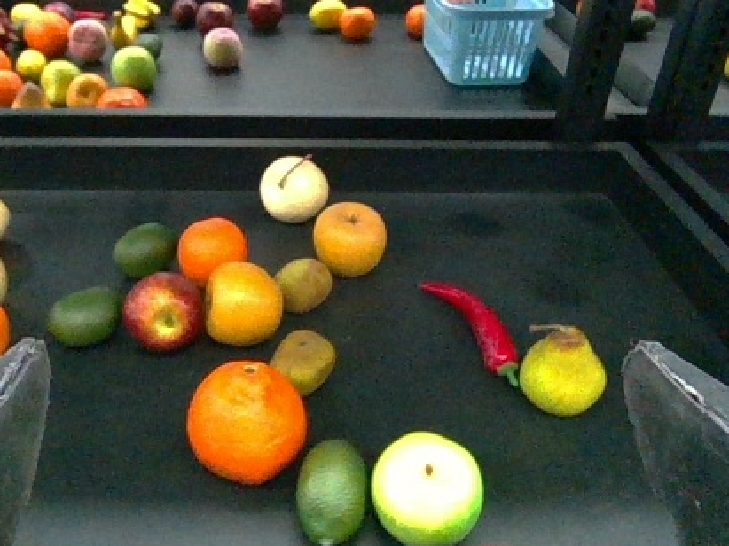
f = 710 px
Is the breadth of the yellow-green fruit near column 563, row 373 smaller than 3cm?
no
